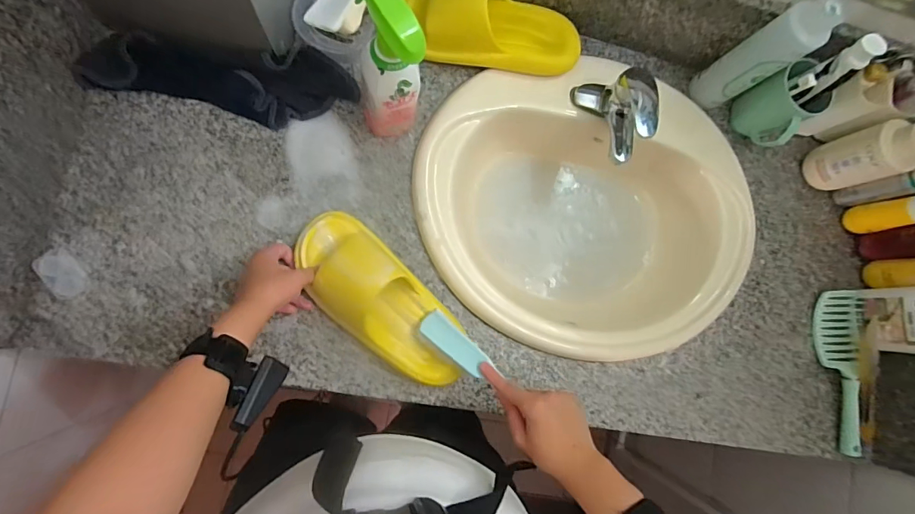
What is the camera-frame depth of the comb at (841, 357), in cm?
70.0
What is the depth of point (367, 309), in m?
0.510
